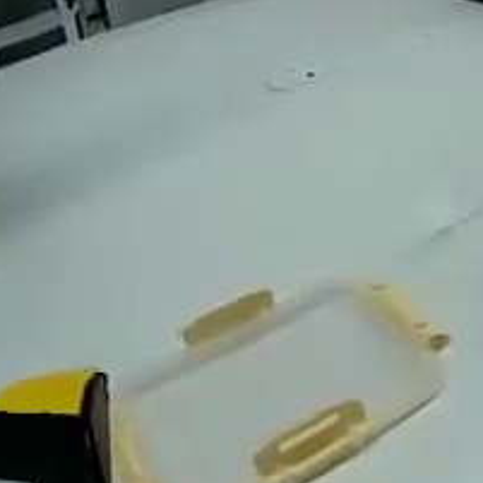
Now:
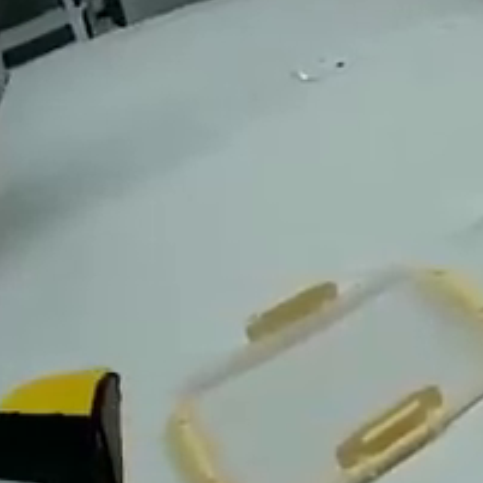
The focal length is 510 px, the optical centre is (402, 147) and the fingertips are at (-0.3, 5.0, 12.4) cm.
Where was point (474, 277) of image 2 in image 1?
[412, 293]
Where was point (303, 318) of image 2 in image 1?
[241, 325]
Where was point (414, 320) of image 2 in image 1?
[353, 334]
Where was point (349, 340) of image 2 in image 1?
[284, 350]
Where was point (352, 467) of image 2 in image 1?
[270, 475]
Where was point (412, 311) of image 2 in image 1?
[352, 324]
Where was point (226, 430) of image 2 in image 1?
[160, 432]
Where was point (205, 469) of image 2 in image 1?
[135, 468]
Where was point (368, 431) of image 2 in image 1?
[285, 441]
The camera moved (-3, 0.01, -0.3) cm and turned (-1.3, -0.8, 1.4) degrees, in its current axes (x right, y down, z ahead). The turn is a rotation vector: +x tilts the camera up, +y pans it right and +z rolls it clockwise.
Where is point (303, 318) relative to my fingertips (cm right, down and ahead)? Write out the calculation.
Match in image 1: (241, 325)
Lens distortion: too large to triangulate
Depth by eye ≈ 29.6 cm
Right of the camera ≈ -6.0 cm
Down from the camera ≈ 10.5 cm
From the fingertips = (right, down, depth) - fingertips = (-6.0, 10.5, 29.6) - (-0.3, 5.0, 12.4) = (-5.7, 5.5, 17.2) cm
Between the fingers? no
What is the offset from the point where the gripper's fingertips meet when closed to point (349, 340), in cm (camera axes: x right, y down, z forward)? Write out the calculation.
Match in image 1: (284, 350)
Lens distortion: too large to triangulate
Depth by eye ≈ 28.7 cm
Right of the camera ≈ -3.1 cm
Down from the camera ≈ 11.4 cm
From the fingertips = (right, down, depth) - fingertips = (-3.1, 11.4, 28.7) - (-0.3, 5.0, 12.4) = (-2.8, 6.4, 16.3) cm
Between the fingers? no
